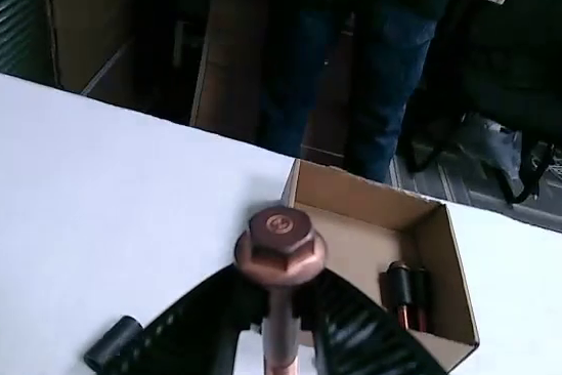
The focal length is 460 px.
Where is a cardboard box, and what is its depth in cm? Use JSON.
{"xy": [374, 224], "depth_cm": 46.4}
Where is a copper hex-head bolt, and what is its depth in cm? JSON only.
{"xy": [281, 248], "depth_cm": 10.8}
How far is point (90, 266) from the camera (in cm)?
33.5
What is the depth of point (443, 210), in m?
0.442
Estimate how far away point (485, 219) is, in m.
0.536
